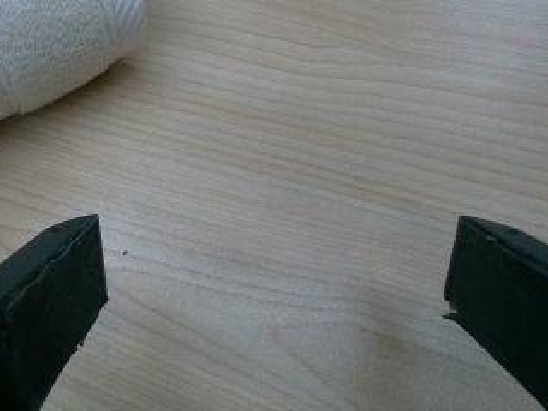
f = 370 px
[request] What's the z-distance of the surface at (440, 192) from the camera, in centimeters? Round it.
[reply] 14 cm
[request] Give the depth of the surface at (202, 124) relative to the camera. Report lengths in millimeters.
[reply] 150 mm
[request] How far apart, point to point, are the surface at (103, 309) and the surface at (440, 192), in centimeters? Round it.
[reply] 12 cm
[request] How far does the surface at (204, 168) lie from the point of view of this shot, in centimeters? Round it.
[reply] 14 cm
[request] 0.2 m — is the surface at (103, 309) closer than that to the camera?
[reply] yes
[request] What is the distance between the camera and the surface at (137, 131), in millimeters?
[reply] 147 mm
